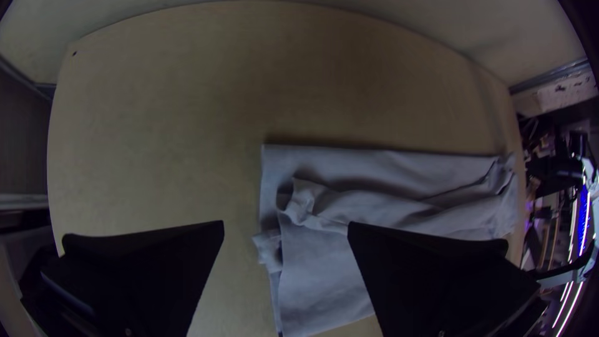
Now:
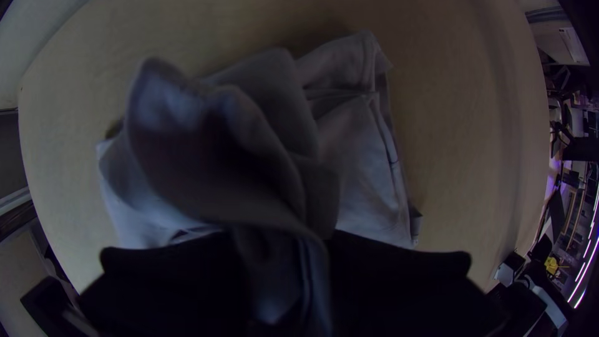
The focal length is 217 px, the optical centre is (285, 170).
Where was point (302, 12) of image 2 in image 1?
[426, 108]
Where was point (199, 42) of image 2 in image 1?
[380, 111]
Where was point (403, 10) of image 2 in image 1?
[461, 111]
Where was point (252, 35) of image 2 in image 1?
[408, 118]
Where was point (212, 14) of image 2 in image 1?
[384, 90]
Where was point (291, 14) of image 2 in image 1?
[422, 108]
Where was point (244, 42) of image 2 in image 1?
[405, 122]
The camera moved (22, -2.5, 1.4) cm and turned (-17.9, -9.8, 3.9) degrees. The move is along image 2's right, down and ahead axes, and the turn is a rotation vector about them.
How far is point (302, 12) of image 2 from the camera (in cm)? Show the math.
Match in image 1: (426, 108)
Lens distortion: too large to triangulate
Estimated depth ≈ 16.4 cm
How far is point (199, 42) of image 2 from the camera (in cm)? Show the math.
Match in image 1: (380, 111)
Lens distortion: too large to triangulate
Estimated depth ≈ 16.3 cm
